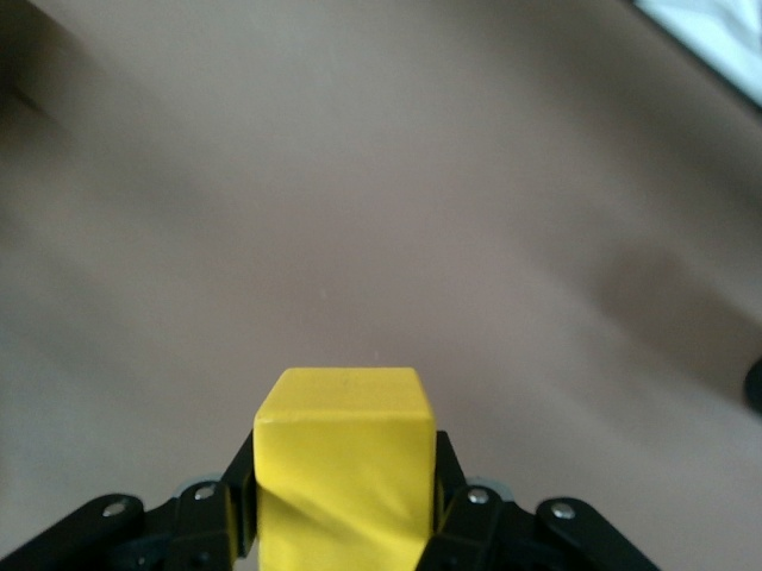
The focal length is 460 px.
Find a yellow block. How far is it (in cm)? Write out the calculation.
Location: (345, 437)
Edge pixels: (255, 469), (433, 469)
Span in the image = 433 - 255 = 178 px
Actual span ~ 5.1 cm
Distance = focal length * actual span / span in the image = 460 * 5.1 / 178 = 13.2 cm
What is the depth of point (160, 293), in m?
0.568
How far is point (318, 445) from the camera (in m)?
0.130
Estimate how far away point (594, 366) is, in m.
0.547
